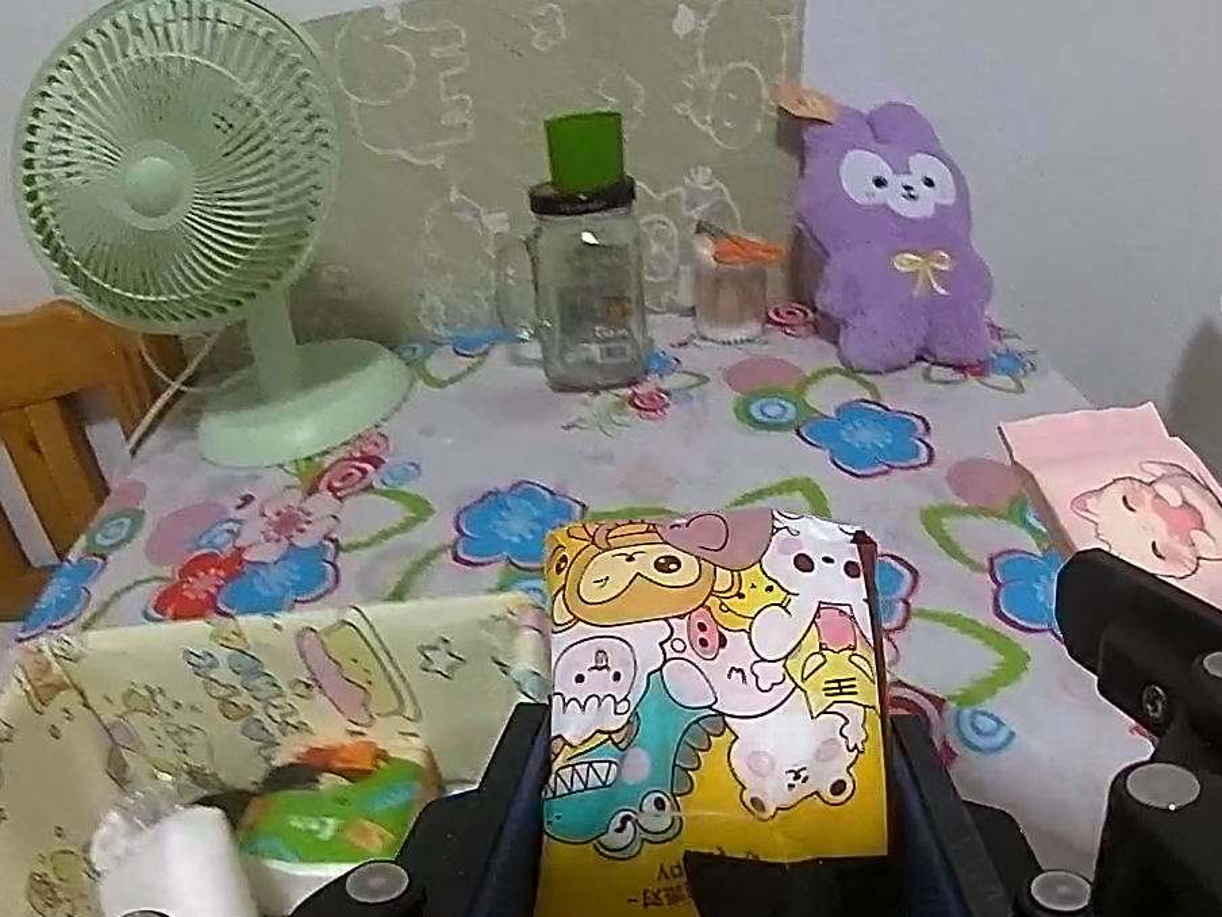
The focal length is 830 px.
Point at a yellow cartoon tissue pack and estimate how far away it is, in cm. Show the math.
Position in the image: (714, 785)
Edge pixels: (552, 756), (884, 762)
Size in the image = sqrt((884 - 552)**2 + (762 - 756)**2) = 332 px
Real size ~ 4.2 cm
Depth = focal length * real size / size in the image = 830 * 4.2 / 332 = 10.5 cm
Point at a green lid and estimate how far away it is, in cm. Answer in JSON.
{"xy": [585, 156], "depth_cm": 49.1}
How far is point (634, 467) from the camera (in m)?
0.49
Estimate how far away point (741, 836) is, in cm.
9.4
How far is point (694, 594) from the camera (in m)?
0.12
